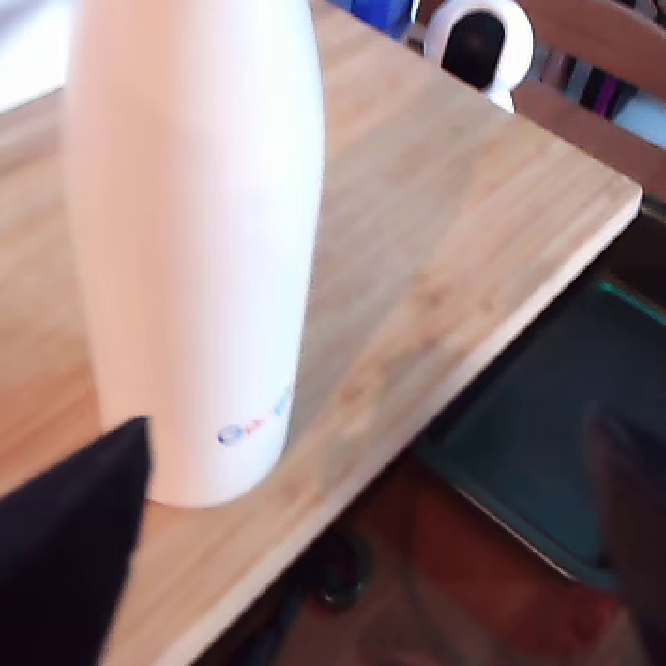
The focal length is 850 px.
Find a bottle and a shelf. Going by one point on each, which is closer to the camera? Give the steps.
Bottle: pixel (192, 171), depth ~ 19.4 cm
Shelf: pixel (477, 226), depth ~ 42.7 cm
Compare the depths: 19.4 < 42.7
Closer to the camera: bottle
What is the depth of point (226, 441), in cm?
27.1
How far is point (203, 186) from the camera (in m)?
0.197
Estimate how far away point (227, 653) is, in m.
0.403
